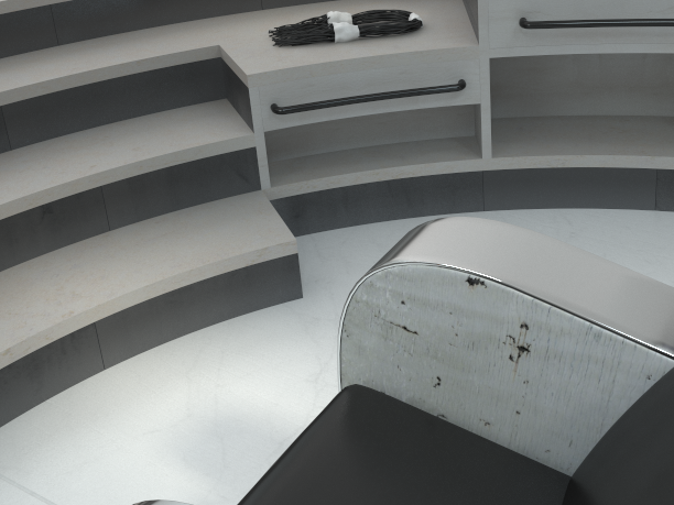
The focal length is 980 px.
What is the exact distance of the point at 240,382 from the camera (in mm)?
2284

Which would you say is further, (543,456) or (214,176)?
(214,176)

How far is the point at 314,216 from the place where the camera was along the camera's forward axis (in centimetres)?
289

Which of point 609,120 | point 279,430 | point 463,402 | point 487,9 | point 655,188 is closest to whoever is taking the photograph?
point 463,402

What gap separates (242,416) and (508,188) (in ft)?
3.81

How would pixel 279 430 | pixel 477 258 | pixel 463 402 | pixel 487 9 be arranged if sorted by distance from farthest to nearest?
pixel 487 9 > pixel 279 430 > pixel 463 402 > pixel 477 258

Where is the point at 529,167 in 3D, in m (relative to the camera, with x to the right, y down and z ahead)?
(0.57, -0.25, 2.87)

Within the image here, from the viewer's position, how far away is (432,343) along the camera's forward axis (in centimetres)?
142

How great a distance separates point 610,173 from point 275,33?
108cm

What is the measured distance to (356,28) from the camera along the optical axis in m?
2.83

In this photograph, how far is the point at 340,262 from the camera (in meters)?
2.74

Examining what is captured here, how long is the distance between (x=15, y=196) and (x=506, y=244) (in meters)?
1.52

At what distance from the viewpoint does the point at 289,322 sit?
98.0 inches

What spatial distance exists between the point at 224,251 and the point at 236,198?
1.03ft

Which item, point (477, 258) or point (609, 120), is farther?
point (609, 120)

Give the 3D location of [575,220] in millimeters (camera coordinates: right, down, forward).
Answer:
(695, -93, 2841)

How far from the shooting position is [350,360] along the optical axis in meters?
1.52

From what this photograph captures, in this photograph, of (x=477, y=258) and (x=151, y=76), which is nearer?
(x=477, y=258)

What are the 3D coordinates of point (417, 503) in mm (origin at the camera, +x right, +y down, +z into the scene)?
(106, 325, 1304)

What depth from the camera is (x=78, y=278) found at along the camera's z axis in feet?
7.96

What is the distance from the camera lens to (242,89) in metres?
2.74

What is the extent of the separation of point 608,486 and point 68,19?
2.47 metres

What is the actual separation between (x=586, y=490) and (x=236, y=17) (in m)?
2.36
